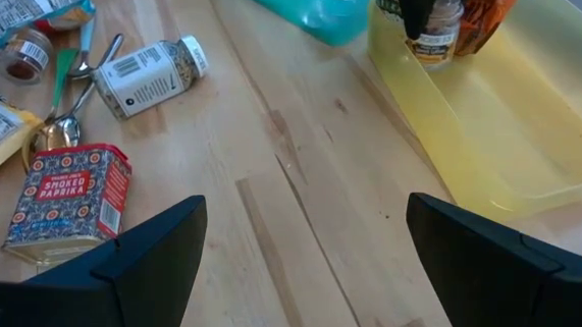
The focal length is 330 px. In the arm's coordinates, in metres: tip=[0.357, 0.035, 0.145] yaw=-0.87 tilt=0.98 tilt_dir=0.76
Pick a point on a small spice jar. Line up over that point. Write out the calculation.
Small spice jar: pixel (23, 57)
Going straight down, the gripper lands at: (317, 307)
Gap right in the image ~ -0.292 m
Gap up in the image ~ 0.234 m
Image right, in the arm's axes = (cos(yaw), sin(yaw)) = (cos(-0.87), sin(-0.87)) = (0.645, -0.764)
Image up, in the arm's axes = (-sin(yaw), cos(yaw)) = (0.764, 0.645)
Move = gap right * image right + gap up * image up = -0.292 * (0.645, -0.764) + 0.234 * (0.764, 0.645) = (-0.010, 0.374) m
Goal = tip + move = (0.357, 0.035) + (-0.010, 0.374) = (0.347, 0.409) m
Length of the move = sqrt((-0.010)**2 + 0.374**2) = 0.374 m
Lined up already (within 0.02 m)? 0.374 >= 0.02, so no
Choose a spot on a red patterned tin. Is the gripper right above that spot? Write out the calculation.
Red patterned tin: pixel (73, 197)
Going straight down, the gripper lands at: (317, 307)
Gap right in the image ~ -0.172 m
Gap up in the image ~ 0.066 m
Image right, in the arm's axes = (cos(yaw), sin(yaw)) = (cos(-0.87), sin(-0.87)) = (0.645, -0.764)
Image up, in the arm's axes = (-sin(yaw), cos(yaw)) = (0.764, 0.645)
Move = gap right * image right + gap up * image up = -0.172 * (0.645, -0.764) + 0.066 * (0.764, 0.645) = (-0.061, 0.174) m
Goal = tip + move = (0.357, 0.035) + (-0.061, 0.174) = (0.296, 0.209) m
Length of the move = sqrt((-0.061)**2 + 0.174**2) = 0.184 m
Lined up (within 0.02 m)? 0.184 >= 0.02, so no
